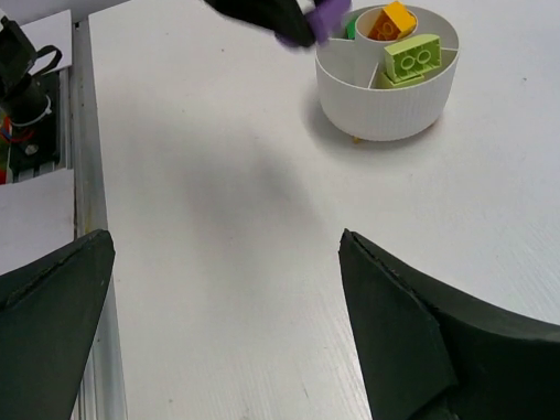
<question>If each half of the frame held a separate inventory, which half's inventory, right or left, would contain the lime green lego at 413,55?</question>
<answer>right</answer>
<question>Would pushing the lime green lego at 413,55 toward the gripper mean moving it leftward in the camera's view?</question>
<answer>yes</answer>
